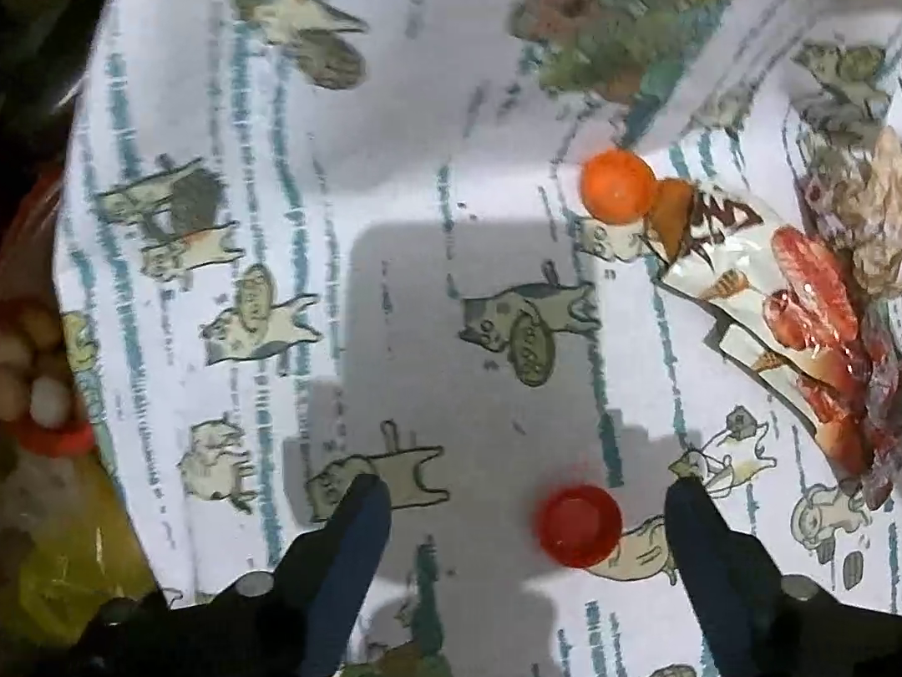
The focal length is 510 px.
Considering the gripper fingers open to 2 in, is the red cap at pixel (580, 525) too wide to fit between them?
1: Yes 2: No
2
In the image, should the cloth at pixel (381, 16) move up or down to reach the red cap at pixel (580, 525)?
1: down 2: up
1
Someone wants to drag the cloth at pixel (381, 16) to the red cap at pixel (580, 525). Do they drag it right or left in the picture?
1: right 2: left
1
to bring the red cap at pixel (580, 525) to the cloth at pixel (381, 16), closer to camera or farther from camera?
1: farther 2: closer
2
